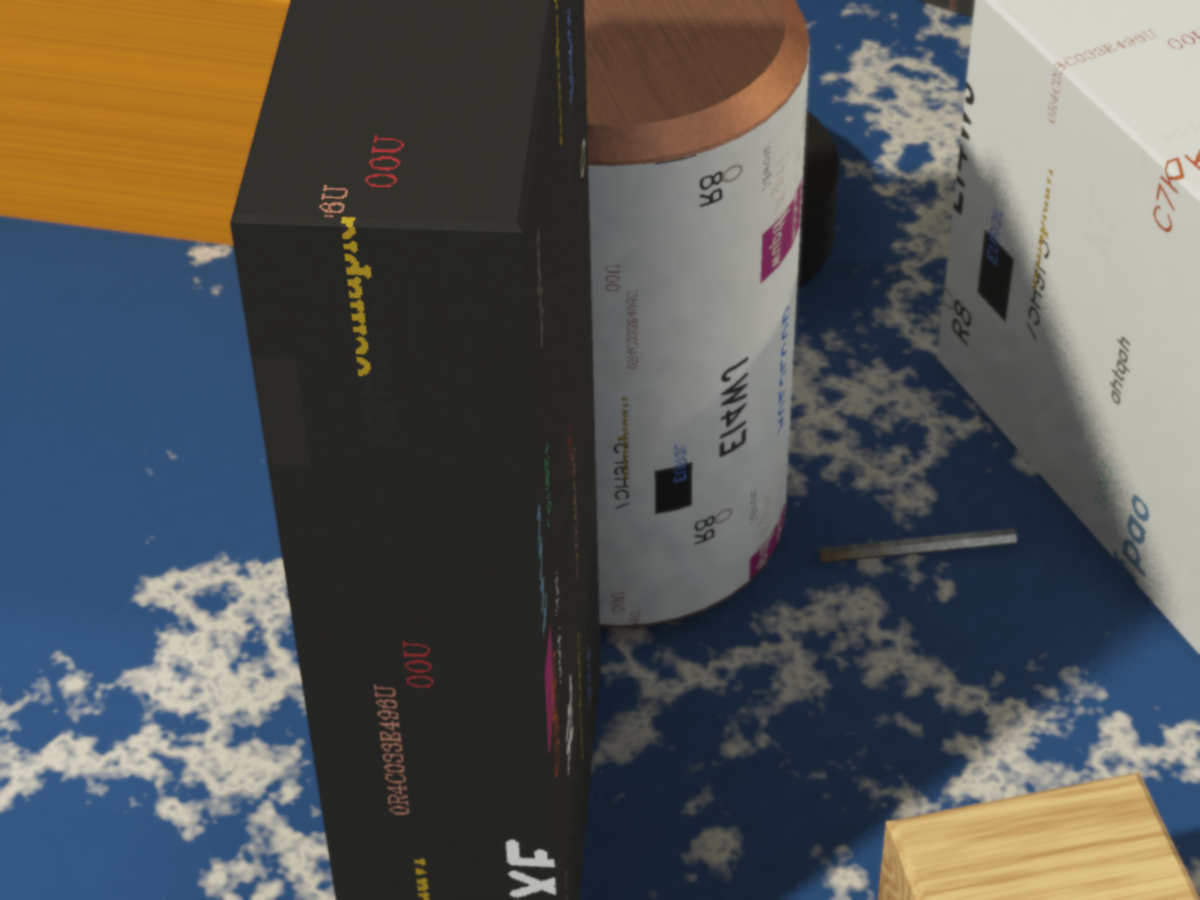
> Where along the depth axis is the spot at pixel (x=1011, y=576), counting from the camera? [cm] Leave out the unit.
49.8
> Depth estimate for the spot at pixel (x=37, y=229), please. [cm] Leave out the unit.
57.8
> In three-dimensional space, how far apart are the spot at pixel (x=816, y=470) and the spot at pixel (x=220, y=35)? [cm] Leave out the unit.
15.5
